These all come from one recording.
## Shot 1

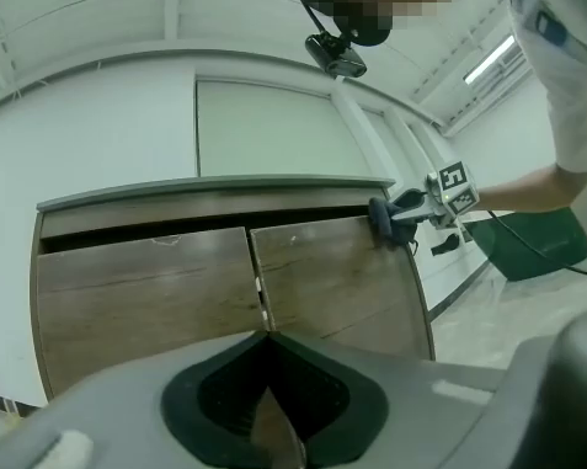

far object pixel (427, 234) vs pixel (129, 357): Pixel (427, 234).
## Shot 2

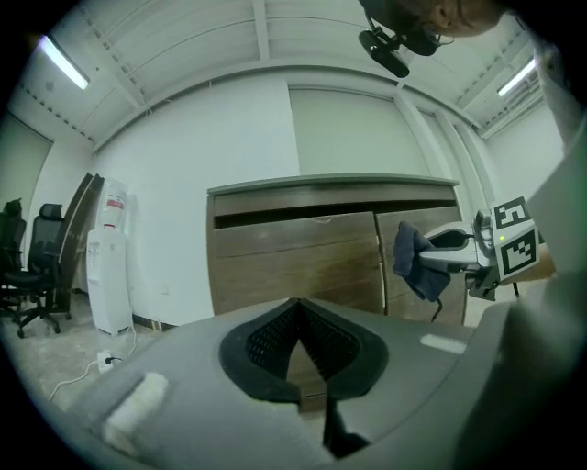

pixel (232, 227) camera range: 0.28m.
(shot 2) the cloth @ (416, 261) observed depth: 0.17m.
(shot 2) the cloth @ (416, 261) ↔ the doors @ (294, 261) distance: 0.22m.
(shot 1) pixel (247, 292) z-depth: 0.25m.
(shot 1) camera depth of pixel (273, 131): 1.35m.
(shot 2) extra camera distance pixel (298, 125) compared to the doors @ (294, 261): 0.84m.
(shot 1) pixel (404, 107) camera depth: 2.41m.
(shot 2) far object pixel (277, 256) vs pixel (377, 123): Pixel (377, 123).
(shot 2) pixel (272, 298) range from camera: 0.26m.
